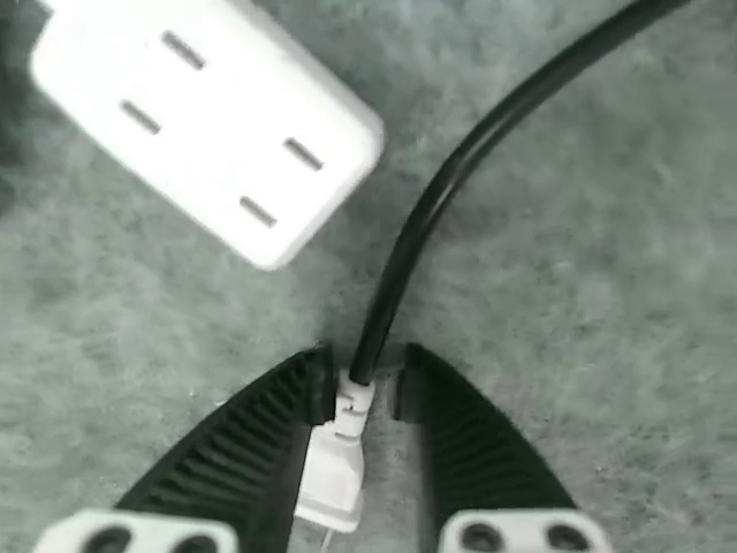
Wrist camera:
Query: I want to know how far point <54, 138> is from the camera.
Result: The distance from the camera to point <54, 138> is 9.9 cm.
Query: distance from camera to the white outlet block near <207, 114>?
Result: From where the picture was taken, the white outlet block near <207, 114> is about 7.7 cm away.
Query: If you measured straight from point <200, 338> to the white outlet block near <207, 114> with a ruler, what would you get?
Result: The distance separating point <200, 338> and the white outlet block near <207, 114> is roughly 5.8 cm.
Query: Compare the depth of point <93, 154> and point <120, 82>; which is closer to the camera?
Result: Of point <93, 154> and point <120, 82>, nearest the camera position is point <120, 82>.
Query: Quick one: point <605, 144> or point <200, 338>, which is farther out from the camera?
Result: Checking point <200, 338> against point <605, 144>, the farther from the camera turns out to be point <200, 338>.
